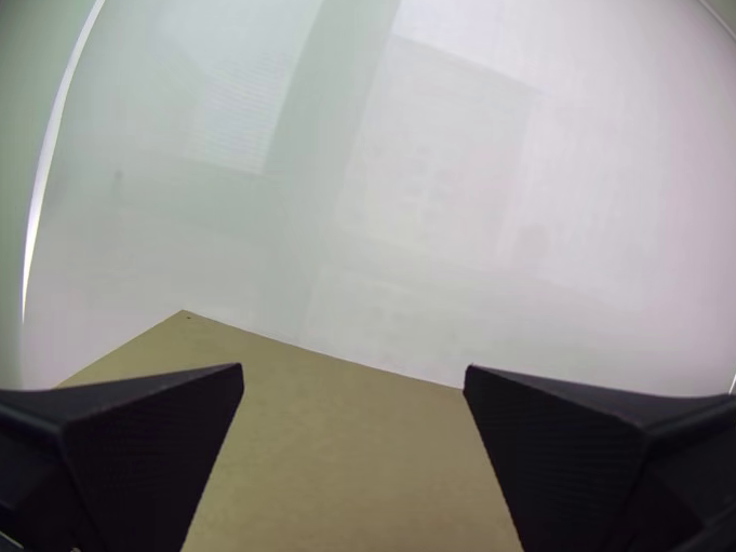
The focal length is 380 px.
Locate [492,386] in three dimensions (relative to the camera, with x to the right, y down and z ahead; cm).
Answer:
(3.3, 2.9, 9.2)

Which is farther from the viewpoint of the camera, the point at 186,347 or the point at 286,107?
the point at 286,107

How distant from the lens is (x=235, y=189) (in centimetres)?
52.9

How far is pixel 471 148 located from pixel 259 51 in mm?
371

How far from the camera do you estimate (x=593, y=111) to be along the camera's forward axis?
0.546 meters

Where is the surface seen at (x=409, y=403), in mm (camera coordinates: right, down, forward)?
(56, 171, 481)

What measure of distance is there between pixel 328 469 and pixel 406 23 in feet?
2.065

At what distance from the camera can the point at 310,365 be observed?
508 mm

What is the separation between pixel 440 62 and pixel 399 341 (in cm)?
45.5

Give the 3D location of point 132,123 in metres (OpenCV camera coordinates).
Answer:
(-0.393, -0.259, 0.499)

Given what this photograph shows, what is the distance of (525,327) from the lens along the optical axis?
23.30 inches

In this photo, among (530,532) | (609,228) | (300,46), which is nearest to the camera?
(530,532)

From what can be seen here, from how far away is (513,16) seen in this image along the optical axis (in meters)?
0.511

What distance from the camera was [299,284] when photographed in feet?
1.824

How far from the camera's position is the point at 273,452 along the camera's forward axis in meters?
0.299

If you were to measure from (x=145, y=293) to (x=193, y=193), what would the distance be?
185mm

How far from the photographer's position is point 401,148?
1.764 feet

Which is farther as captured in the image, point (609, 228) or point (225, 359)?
point (609, 228)

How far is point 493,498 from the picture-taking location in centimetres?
30.5

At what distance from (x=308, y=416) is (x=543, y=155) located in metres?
0.531

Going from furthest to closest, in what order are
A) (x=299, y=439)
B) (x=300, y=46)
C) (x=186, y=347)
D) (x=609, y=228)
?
(x=609, y=228) → (x=300, y=46) → (x=186, y=347) → (x=299, y=439)

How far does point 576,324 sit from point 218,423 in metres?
0.662

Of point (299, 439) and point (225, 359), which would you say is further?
point (225, 359)
